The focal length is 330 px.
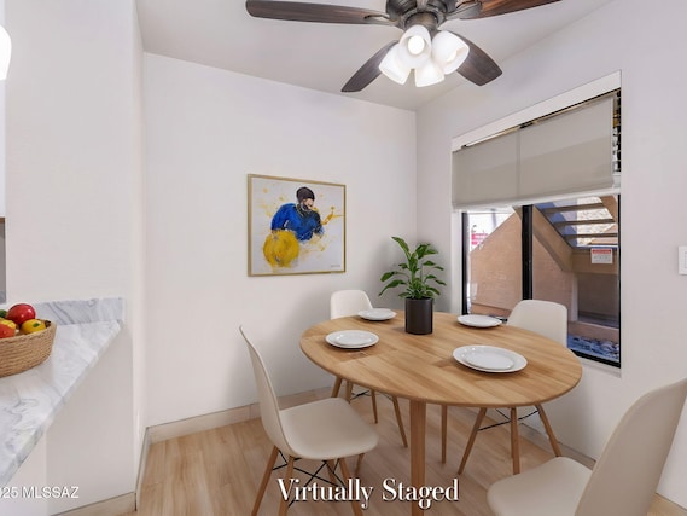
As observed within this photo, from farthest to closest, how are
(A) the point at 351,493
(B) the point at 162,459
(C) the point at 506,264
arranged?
(C) the point at 506,264
(B) the point at 162,459
(A) the point at 351,493

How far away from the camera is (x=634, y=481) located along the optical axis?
0.81 m

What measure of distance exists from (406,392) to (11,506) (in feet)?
4.73

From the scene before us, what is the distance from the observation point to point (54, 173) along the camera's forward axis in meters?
1.56

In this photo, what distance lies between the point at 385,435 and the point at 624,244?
188cm

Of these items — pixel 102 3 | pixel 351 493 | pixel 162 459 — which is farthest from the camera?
pixel 162 459

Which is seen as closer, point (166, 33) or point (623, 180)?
point (623, 180)

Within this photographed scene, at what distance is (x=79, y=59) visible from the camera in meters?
1.58

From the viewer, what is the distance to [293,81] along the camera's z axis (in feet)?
8.74

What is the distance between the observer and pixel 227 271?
2.52 meters

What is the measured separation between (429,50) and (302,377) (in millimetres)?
2474

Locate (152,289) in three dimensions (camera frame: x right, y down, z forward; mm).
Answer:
(-1295, 214, 2307)

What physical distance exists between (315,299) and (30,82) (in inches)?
81.6

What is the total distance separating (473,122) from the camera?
2593 millimetres

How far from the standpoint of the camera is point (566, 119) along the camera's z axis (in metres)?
1.94

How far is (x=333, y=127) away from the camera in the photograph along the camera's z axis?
2885 mm

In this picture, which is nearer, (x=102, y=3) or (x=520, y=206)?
(x=102, y=3)

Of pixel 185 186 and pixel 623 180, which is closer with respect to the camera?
pixel 623 180

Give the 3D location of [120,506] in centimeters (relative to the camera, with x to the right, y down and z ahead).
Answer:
(-107, 119, 163)

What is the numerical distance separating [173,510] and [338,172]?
249 cm

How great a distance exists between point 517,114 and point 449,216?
948 millimetres

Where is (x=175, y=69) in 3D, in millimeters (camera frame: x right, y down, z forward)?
(-1162, -1312, 2347)

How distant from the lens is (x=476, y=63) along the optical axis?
5.66 feet
